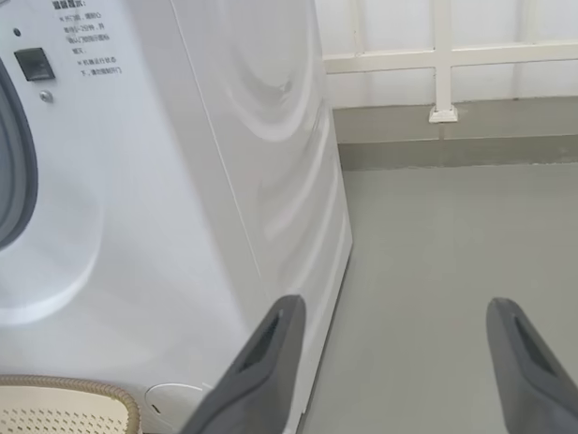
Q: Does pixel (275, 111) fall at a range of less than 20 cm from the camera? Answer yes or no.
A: No
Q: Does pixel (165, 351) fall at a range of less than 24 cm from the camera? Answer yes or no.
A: No
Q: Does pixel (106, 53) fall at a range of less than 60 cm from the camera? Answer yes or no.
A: Yes
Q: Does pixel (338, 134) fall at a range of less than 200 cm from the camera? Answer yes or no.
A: Yes
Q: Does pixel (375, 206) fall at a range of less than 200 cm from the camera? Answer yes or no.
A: Yes
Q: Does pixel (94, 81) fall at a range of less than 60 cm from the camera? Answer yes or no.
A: Yes
